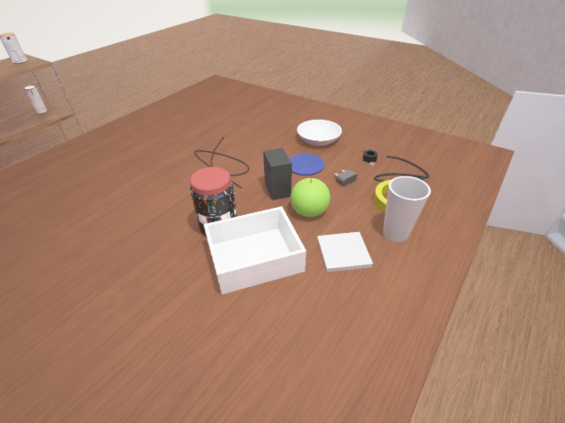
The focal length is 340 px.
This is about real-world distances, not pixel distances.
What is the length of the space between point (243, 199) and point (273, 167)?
10.6 centimetres

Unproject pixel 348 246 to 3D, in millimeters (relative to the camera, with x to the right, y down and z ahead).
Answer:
(120, 64, 624)

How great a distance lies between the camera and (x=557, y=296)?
5.190 feet

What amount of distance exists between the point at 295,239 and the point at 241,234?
0.116 metres

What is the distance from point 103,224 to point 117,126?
1.464 feet

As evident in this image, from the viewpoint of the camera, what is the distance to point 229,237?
0.642m

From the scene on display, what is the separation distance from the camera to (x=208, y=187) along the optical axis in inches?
22.92

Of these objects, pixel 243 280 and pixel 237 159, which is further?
pixel 237 159

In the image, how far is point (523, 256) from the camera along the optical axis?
5.814ft

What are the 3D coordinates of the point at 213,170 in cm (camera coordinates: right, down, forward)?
(-12.5, -7.3, 62.2)

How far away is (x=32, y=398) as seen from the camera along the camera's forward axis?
16.94 inches

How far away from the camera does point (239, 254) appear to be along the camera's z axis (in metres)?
0.620

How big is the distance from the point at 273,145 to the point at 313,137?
0.113 m

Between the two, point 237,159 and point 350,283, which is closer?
point 350,283

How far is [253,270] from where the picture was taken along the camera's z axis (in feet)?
1.787

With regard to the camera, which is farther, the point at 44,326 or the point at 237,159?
the point at 237,159

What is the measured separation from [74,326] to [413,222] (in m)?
0.583

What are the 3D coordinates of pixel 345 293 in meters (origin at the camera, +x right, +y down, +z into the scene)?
(0.104, 0.135, 0.555)

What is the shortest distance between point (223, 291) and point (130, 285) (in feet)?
0.537

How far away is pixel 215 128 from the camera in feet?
3.292

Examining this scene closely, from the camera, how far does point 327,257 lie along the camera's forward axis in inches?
23.73
